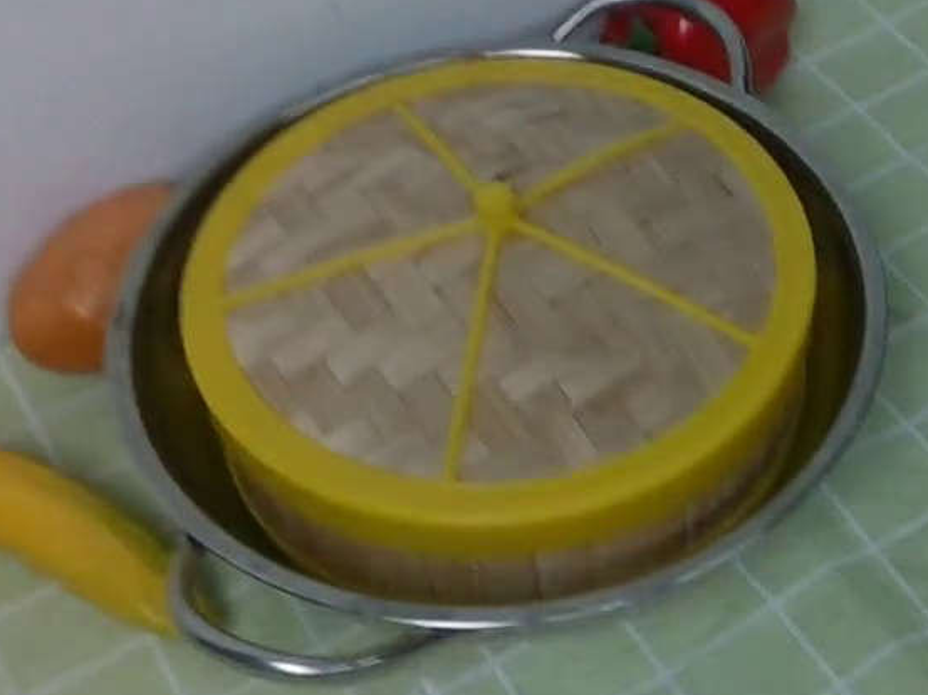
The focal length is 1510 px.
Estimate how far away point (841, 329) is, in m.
0.517
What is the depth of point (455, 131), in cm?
52.0
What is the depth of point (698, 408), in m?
0.460
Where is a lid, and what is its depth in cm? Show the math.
Pixel: (497, 289)
Edges: (181, 317), (813, 294)
Span in the image = sqrt((813 - 181)^2 + (317 - 294)^2) = 632 px
Real span ≈ 19.8 cm
Distance from the camera = focal length * real span / span in the image = 1510 * 19.8 / 632 = 47.3 cm
